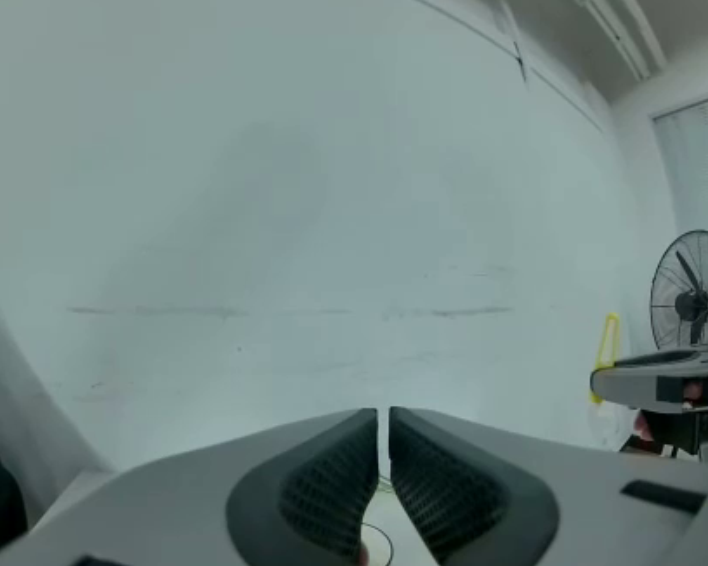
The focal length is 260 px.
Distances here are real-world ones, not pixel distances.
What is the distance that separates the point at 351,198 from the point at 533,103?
1004mm

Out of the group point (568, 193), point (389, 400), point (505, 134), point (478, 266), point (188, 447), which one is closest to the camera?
point (188, 447)

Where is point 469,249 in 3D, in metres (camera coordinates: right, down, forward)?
(0.298, -0.089, 0.634)

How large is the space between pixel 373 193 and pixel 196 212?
0.355 m

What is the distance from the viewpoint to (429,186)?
60.5 centimetres

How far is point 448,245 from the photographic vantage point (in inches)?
24.11

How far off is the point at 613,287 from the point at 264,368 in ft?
5.237

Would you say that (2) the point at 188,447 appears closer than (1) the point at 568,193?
Yes

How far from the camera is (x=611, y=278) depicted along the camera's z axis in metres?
0.975

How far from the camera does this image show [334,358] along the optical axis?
20.04 inches

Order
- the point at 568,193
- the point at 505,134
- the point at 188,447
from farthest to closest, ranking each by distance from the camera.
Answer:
1. the point at 568,193
2. the point at 505,134
3. the point at 188,447

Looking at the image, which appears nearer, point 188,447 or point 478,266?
point 188,447

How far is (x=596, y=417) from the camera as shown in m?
0.887

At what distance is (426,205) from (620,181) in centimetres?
174.2

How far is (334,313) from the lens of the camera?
51.3cm

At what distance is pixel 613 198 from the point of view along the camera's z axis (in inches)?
42.05

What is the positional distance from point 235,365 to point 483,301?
60.0cm

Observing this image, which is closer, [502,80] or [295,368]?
[295,368]

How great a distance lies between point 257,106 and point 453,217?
1.705 ft

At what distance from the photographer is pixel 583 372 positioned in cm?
83.4

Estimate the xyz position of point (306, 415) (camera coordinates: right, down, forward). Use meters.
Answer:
(-0.098, 0.261, 0.485)

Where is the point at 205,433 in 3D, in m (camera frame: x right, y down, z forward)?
(-0.282, 0.277, 0.423)

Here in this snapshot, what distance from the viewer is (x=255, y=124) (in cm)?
47.5
